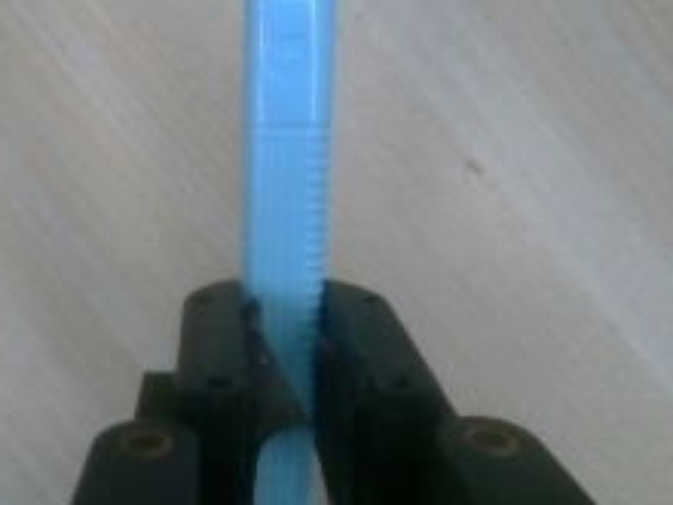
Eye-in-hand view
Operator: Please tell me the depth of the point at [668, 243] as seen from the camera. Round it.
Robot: About 15 cm.
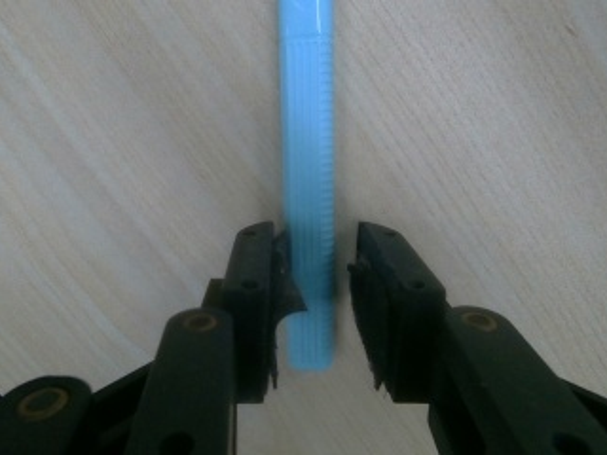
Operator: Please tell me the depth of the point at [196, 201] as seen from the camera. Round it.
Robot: About 11 cm.
